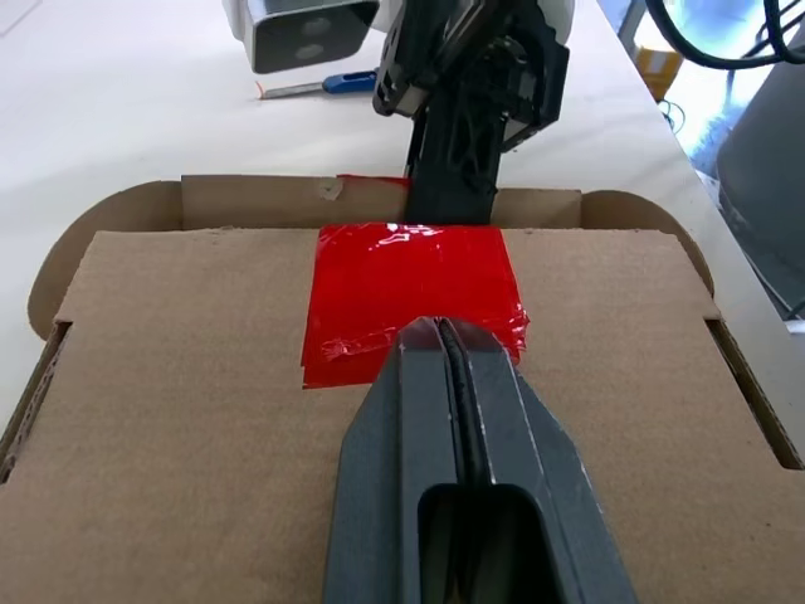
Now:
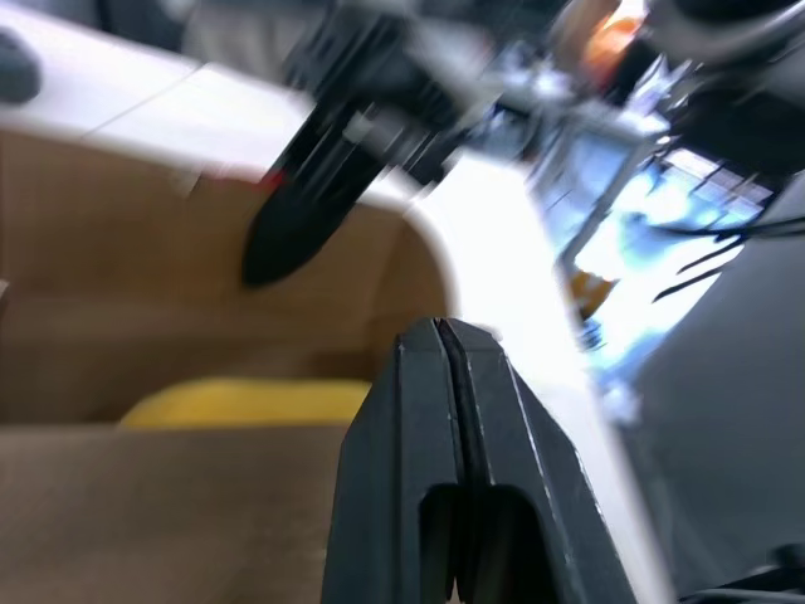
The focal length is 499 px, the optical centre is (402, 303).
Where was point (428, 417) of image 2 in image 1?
on the gripper
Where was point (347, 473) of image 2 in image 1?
on the gripper
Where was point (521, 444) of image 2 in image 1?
on the gripper
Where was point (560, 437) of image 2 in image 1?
on the gripper
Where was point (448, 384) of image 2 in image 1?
on the gripper
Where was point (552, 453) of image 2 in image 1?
on the gripper
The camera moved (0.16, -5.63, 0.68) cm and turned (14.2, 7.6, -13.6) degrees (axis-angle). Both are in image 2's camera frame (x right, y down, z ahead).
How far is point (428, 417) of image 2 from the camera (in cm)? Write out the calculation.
Same point in image 1: it moves with the camera, so can't triangulate
Depth ≈ 6.4 cm
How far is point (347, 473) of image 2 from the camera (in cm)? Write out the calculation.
Same point in image 1: it moves with the camera, so can't triangulate
Depth ≈ 6.1 cm
